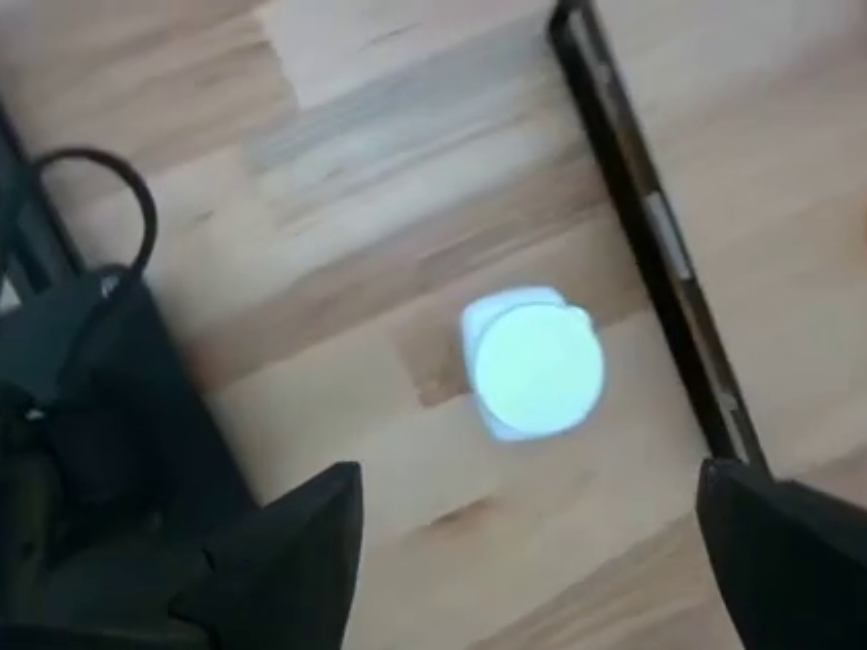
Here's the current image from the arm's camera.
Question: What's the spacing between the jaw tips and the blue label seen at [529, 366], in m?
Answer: 0.092

